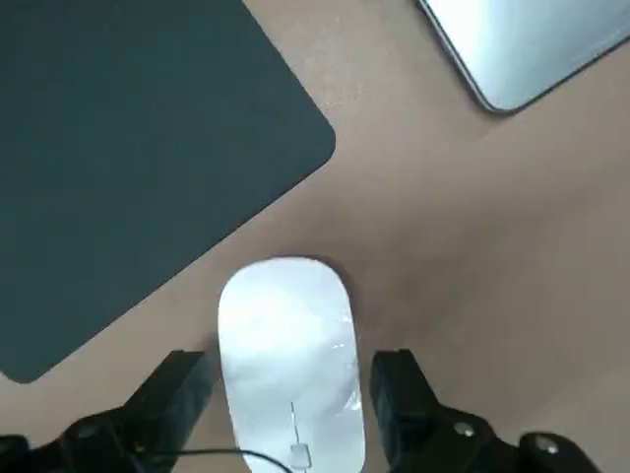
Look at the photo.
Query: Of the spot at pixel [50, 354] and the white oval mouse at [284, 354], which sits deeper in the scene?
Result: spot at pixel [50, 354]
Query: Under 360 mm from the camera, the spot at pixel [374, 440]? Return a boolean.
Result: True
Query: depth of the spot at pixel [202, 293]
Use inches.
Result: 7.0
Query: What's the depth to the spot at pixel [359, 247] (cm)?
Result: 16.8
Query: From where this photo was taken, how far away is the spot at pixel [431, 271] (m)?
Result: 0.167
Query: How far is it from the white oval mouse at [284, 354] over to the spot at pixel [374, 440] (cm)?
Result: 6.9
